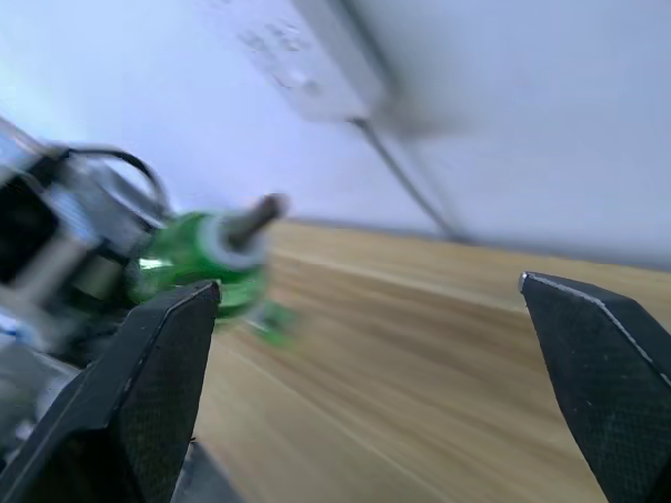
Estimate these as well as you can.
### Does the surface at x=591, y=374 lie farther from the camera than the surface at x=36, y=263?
no

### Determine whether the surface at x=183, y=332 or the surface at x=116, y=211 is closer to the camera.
surface at x=183, y=332

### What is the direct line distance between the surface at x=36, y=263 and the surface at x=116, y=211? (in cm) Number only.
4

